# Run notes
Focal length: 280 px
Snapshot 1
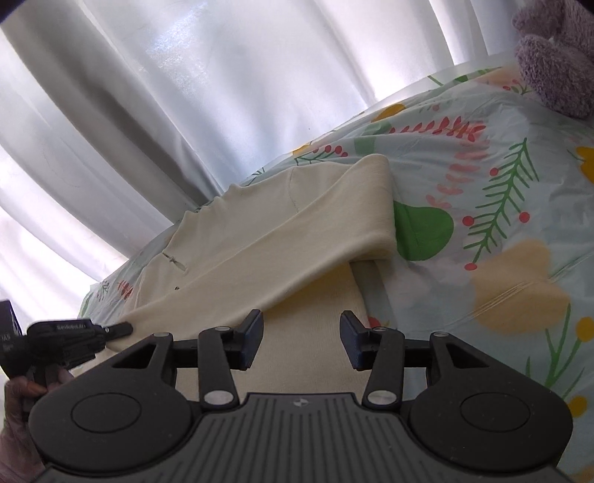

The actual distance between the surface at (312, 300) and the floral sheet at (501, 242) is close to 0.155 m.
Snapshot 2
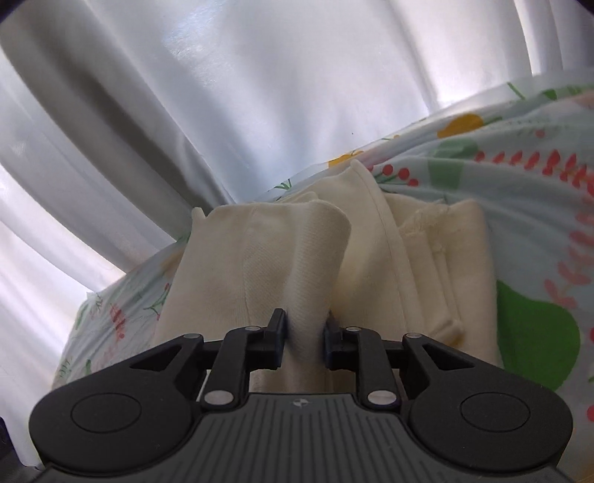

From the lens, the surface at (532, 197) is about 0.147 m away.
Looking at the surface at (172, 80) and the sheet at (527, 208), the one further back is the surface at (172, 80).
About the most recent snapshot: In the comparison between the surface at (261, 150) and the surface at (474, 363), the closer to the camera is the surface at (474, 363).
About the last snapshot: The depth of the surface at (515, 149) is 0.173 m.
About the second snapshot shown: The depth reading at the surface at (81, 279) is 0.550 m.
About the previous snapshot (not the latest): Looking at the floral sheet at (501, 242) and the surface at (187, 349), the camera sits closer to the surface at (187, 349).
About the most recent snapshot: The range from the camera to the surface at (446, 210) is 0.163 m.
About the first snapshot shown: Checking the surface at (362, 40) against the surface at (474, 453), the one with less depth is the surface at (474, 453).
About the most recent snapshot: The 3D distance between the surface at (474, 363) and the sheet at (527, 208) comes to 0.155 m.
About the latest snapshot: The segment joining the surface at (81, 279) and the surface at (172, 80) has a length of 0.570 m.
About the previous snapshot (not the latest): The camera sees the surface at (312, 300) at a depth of 0.221 m.
